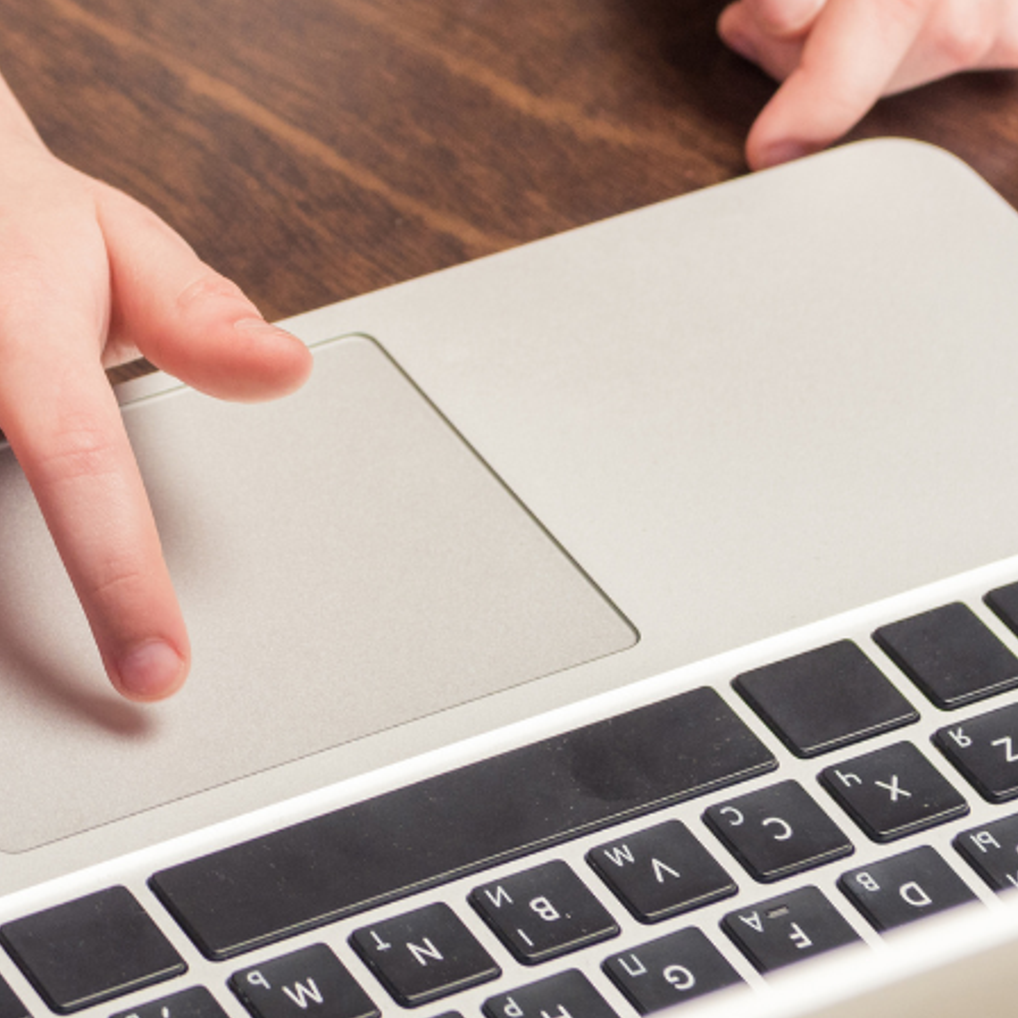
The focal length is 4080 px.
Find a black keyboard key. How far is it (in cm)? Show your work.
Location: (460, 823)
Opposite edges: (176, 916), (746, 726)
Span in pixels = √((746 − 176)² + (916 − 726)²) = 601 px
Actual span ≈ 9.1 cm
Distance = focal length × actual span ÷ span in pixels = 4080 × 9.1 ÷ 601 = 61.8 cm
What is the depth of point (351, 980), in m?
0.597
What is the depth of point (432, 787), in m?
0.627
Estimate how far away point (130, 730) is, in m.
0.638
